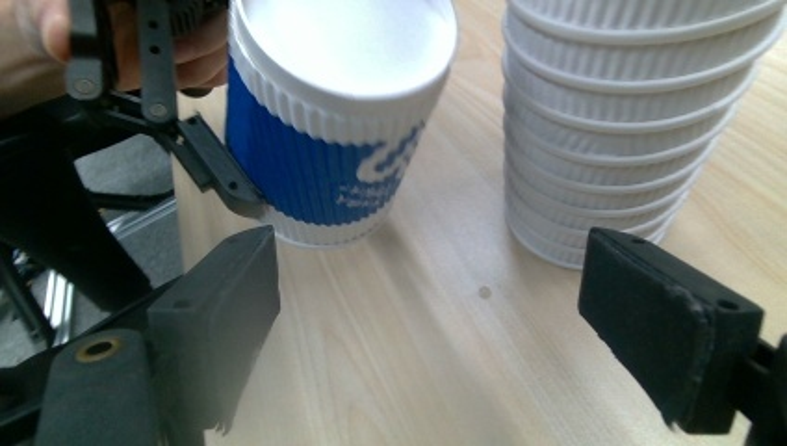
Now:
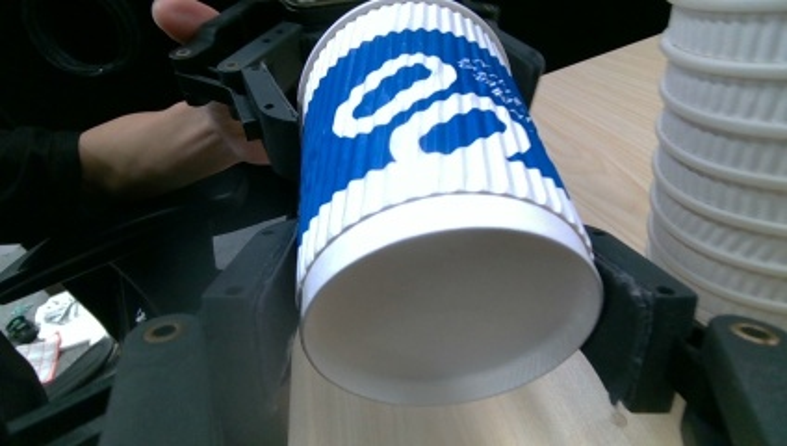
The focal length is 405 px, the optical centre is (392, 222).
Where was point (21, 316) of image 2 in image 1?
out of view
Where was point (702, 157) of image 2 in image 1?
[536, 59]
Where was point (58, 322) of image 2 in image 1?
out of view
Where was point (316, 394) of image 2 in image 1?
hidden
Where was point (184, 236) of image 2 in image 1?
[30, 172]
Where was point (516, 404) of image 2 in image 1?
[402, 294]
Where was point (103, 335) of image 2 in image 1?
out of view
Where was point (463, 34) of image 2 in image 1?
out of view
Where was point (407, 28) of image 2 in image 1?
out of view
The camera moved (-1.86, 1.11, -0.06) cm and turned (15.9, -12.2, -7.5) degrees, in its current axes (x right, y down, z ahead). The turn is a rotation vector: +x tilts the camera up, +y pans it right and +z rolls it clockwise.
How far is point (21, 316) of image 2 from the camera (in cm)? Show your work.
Match in image 1: out of view, so can't triangulate
Estimated depth ≈ 126.5 cm
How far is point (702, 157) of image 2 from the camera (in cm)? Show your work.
Match in image 1: (536, 59)
Lens distortion: small
Corrected for the turn = (536, 59) rotated by (-15.9, 12.2, 7.5) degrees = (644, 195)
Shift in x = 644 − 702 = -58 px
Pixels from centre = 644 − 392 = 252 px
Depth = (focal length × move right − pixels from centre × move ahead) ÷ shift = (405 × (-1.86) − 252 × (-0.06)) ÷ (-58) = (-753.3 − (-15.12)) ÷ (-58) = -738.18 ÷ (-58) = 12.7 cm
